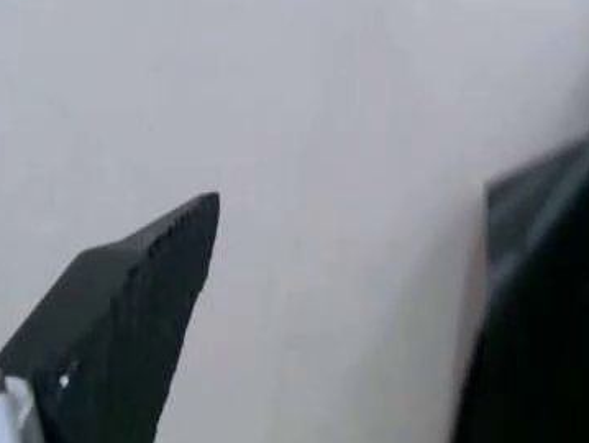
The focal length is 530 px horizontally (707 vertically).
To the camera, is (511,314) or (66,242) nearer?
(511,314)

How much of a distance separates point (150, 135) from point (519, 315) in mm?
286

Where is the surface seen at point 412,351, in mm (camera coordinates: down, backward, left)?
(78, -416, -95)

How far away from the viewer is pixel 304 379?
17.05 inches

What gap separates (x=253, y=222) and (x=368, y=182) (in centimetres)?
9.1

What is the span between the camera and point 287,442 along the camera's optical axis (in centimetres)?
44.4

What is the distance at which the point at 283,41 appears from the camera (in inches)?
15.55

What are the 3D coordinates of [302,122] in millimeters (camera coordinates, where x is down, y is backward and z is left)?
(-56, -402, -8)

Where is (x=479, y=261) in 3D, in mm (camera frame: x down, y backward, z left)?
(24, -398, -145)

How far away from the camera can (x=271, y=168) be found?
1.348 feet

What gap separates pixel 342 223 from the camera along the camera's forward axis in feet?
1.341

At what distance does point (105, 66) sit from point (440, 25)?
24.9cm

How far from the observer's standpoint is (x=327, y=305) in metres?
0.421

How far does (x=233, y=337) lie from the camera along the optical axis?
43.6 cm

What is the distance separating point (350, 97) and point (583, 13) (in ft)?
0.581

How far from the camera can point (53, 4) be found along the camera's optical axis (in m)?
0.418

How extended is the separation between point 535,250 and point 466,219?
75 mm

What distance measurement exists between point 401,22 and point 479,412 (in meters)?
0.216

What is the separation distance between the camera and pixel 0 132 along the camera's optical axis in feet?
1.443
